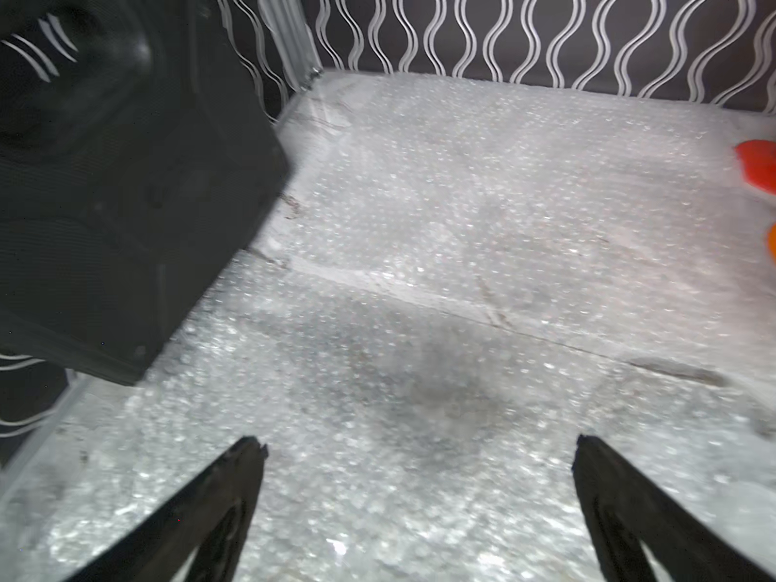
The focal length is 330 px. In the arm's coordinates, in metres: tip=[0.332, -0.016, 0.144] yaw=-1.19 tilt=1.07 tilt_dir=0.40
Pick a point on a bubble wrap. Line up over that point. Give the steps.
Bubble wrap: pixel (504, 280)
Spot straight below the gripper: (432, 492)
Error right in the picture ≈ 0.065 m
Error up in the picture ≈ 0.145 m
Picture right, in the arm's axes = (cos(yaw), sin(yaw)) = (cos(-1.19), sin(-1.19)) = (0.372, -0.928)
Picture up, in the arm's axes = (-sin(yaw), cos(yaw)) = (0.928, 0.372)
Move = error right × picture right + error up × picture up = 0.065 × (0.372, -0.928) + 0.145 × (0.928, 0.372) = (0.159, -0.006) m
Target = tip + move = (0.332, -0.016) + (0.159, -0.006) = (0.491, -0.022) m
Distance to move = √(0.159² + (-0.006)²) = 0.159 m
Already lined up (within 0.02 m)? 0.159 ≥ 0.02, so no
